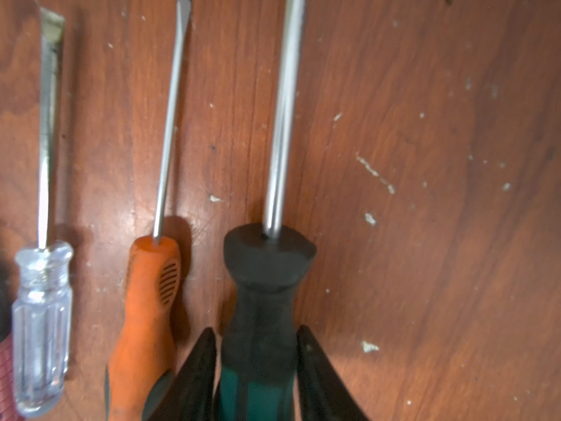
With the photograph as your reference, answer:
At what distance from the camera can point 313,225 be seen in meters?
0.088

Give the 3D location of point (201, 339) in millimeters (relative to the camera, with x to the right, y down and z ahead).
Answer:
(-29, 44, 84)

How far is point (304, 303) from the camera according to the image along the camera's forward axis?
9.8 cm

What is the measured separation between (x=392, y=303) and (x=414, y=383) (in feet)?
0.141

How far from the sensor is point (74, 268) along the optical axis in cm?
8.6

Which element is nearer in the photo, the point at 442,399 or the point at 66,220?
the point at 66,220

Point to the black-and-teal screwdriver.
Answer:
[263,288]

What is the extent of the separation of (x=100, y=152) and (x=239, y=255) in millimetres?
58

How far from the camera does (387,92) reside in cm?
7.8

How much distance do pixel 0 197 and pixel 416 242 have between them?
0.153 meters

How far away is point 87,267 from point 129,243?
2.1 centimetres

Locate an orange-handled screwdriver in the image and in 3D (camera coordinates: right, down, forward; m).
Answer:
[146, 320], at (-0.047, 0.035, 0.078)

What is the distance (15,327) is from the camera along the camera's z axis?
3.19 inches

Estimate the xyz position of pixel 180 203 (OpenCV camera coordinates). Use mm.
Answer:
(-36, -2, 82)

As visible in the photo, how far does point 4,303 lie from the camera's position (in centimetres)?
8.6

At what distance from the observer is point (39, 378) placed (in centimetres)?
9.0

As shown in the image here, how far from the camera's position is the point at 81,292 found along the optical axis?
0.089 metres

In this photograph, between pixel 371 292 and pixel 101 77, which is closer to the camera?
pixel 101 77
